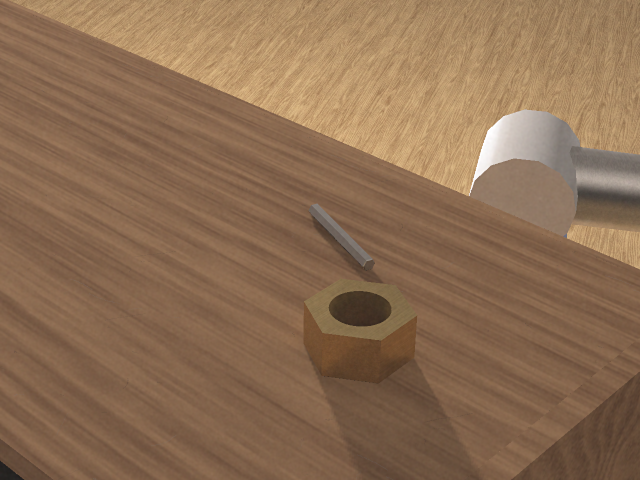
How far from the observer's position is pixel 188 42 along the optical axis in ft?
13.148

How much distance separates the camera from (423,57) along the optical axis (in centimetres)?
393.5

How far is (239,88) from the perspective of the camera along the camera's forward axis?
12.174ft

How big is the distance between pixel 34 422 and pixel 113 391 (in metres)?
0.027

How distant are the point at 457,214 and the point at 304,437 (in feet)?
0.483

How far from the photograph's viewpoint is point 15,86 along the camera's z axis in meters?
0.587

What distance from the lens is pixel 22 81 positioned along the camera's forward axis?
1.942 feet

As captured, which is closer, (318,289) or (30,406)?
(30,406)

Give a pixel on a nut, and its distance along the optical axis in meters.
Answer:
[356, 343], 0.391 meters

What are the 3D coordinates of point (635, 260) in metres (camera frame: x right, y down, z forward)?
(0.735, 0.048, 2.921)

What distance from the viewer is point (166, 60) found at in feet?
12.730

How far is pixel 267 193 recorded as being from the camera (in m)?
0.503

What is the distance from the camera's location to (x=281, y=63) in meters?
3.875

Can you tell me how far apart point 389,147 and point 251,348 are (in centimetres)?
300.6

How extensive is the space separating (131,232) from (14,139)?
0.097 metres

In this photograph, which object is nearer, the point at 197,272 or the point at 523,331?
the point at 523,331

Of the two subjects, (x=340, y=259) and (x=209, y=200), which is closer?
(x=340, y=259)

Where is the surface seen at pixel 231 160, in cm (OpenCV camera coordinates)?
(-3.7, -3.3, 52.7)
